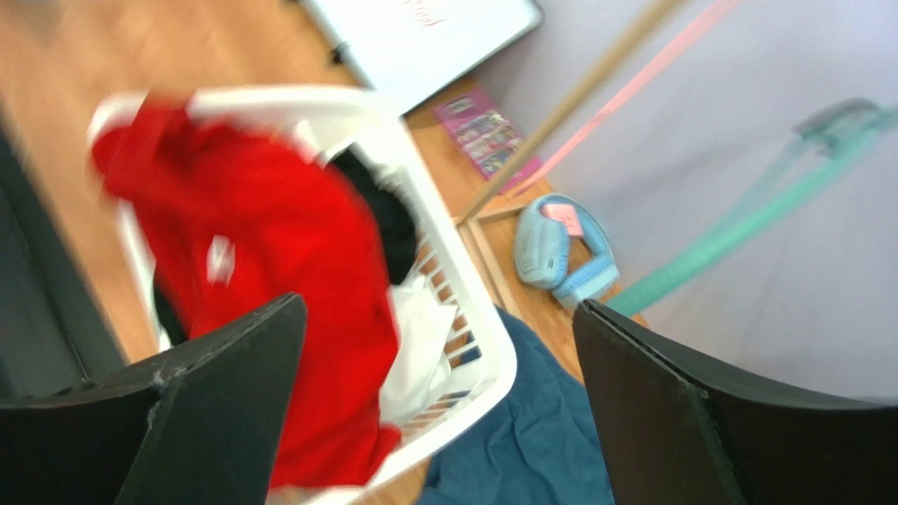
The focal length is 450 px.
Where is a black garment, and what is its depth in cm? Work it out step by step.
Pixel: (391, 212)
Edge pixels: (349, 147), (410, 268)
Apparent size = sqrt((410 - 349)**2 + (268 - 147)**2) = 136 px
Physical size ~ 16.0 cm
Depth = focal length * physical size / apparent size = 450 * 16.0 / 136 = 52.9 cm
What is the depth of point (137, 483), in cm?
6.8
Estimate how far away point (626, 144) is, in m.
0.725
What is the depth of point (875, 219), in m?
0.524
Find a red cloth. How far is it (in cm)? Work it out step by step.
Pixel: (213, 181)
Edge pixels: (188, 329), (375, 224)
Apparent size = sqrt((375 - 188)**2 + (329 - 224)**2) = 214 px
Physical size ~ 16.9 cm
Depth = focal length * physical size / apparent size = 450 * 16.9 / 214 = 35.5 cm
